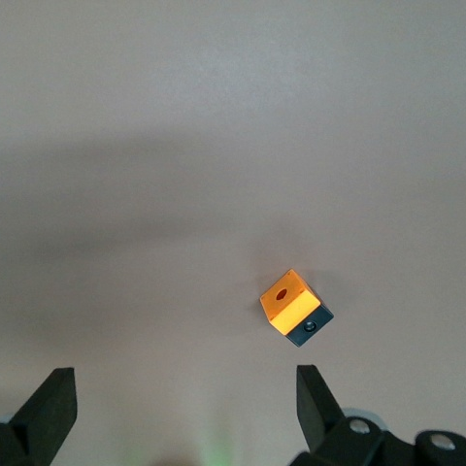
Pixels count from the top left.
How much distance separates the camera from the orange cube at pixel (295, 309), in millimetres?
530 millimetres
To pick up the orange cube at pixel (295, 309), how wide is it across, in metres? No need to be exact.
0.09 metres
